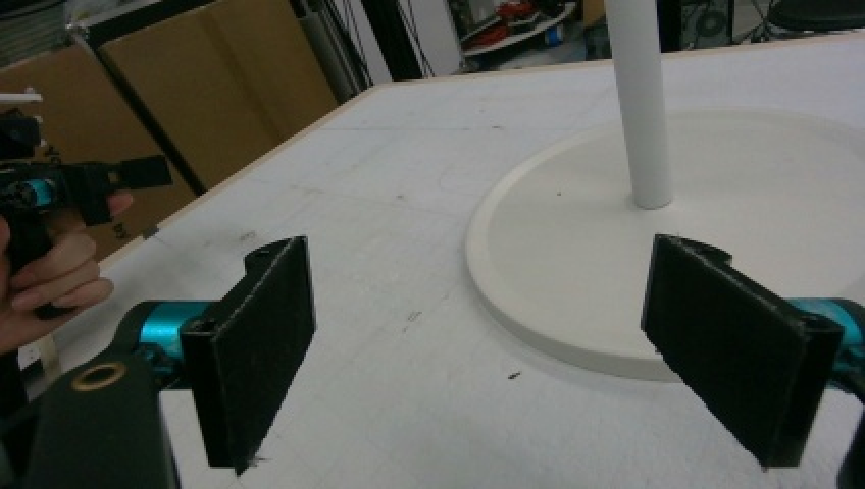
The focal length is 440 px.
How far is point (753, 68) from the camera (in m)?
0.321
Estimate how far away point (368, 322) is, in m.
0.253
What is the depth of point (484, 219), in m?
0.270
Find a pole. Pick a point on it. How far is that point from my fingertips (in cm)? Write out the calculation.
Where the fingertips would meet: pixel (466, 278), depth ≈ 11.2 cm
Pole: pixel (641, 100), depth ≈ 19.6 cm
Forward = object depth − fingertip depth = 19.6 − 11.2 = 8.4 cm
Right of the fingertips ≈ 8.5 cm
Down from the fingertips ≈ -7.3 cm
Distance = √(forward² + right² + down²) = √(8.4² + 8.5² + (-7.3)²) = 14.0 cm
